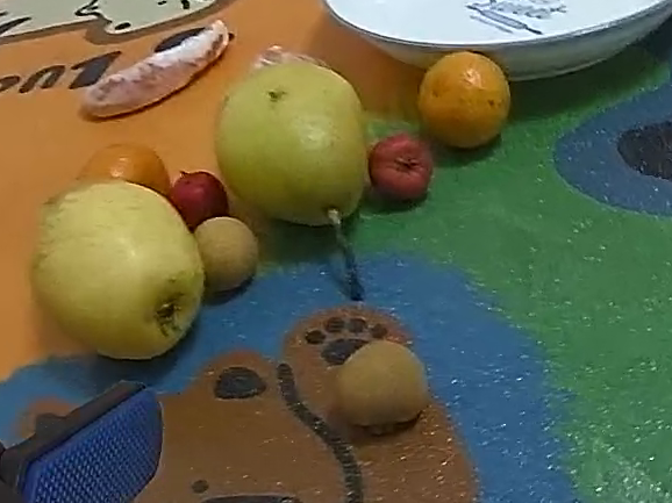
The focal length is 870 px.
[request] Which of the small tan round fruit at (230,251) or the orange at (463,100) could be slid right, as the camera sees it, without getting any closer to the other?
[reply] the orange
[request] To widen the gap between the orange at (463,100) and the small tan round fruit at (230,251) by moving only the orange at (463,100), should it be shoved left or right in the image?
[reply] right
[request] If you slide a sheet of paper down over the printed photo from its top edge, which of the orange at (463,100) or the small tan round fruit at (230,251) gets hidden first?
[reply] the orange
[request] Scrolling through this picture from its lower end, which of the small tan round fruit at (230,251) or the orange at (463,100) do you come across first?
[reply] the small tan round fruit
